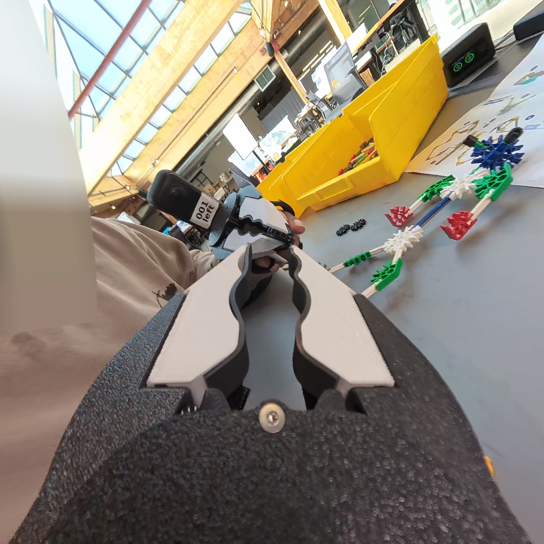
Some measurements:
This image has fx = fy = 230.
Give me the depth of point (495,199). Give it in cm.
18.3 centimeters

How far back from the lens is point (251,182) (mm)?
3092 millimeters

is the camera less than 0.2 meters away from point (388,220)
No

